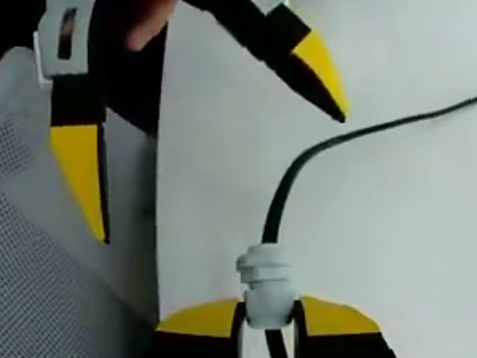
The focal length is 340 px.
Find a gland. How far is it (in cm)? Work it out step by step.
Position in the image: (268, 285)
Opposite edges: (244, 291), (292, 282)
Size in pixels = sqrt((292 - 244)^2 + (291 - 282)^2) = 49 px
True size: about 1.7 cm
Distance from the camera = focal length * true size / size in pixels = 340 * 1.7 / 49 = 11.8 cm
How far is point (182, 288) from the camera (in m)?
0.247
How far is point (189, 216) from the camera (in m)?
0.283
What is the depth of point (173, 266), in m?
0.259
